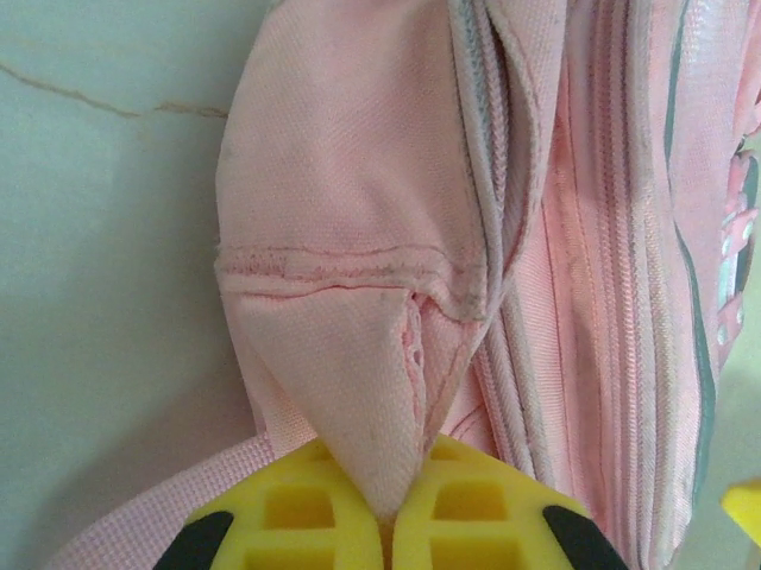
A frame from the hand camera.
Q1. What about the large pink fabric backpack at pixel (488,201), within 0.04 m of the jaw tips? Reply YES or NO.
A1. NO.

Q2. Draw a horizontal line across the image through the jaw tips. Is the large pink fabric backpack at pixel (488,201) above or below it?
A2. Above.

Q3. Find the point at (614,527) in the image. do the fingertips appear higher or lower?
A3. Higher.

